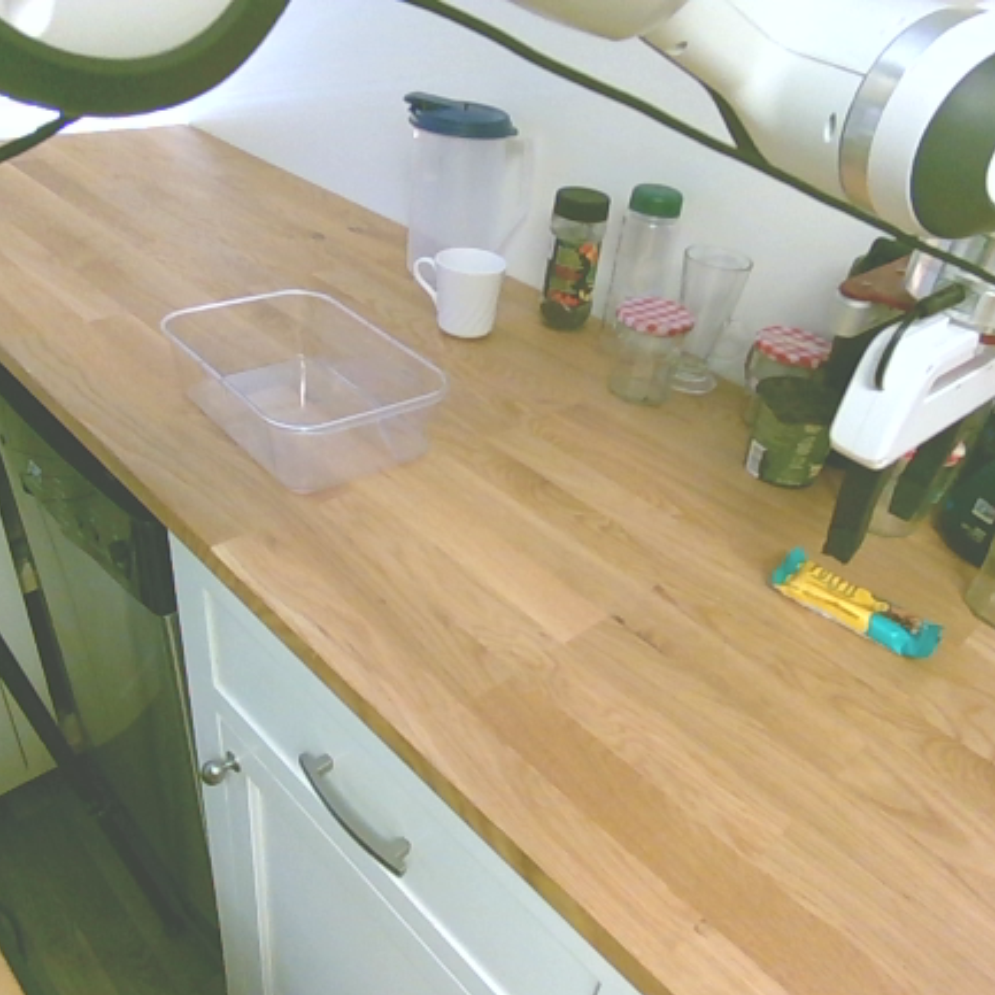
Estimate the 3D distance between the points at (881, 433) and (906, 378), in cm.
3.3
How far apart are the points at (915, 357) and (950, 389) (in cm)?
6.1
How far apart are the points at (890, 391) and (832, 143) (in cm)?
13.3
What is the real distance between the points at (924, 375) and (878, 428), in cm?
3.6
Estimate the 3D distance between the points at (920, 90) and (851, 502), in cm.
25.3
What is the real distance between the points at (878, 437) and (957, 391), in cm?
7.7
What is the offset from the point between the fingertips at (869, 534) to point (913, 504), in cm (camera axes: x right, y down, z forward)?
3.6, -2.2, 0.9
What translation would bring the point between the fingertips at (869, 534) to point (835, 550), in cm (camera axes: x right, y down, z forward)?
-3.7, 1.2, -3.0
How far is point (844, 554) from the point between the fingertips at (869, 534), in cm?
5.0
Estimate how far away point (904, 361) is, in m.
0.478
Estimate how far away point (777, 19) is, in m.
0.444
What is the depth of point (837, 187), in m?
0.453
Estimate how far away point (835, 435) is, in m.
0.515
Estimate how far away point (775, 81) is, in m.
0.459
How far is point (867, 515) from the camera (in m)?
0.568
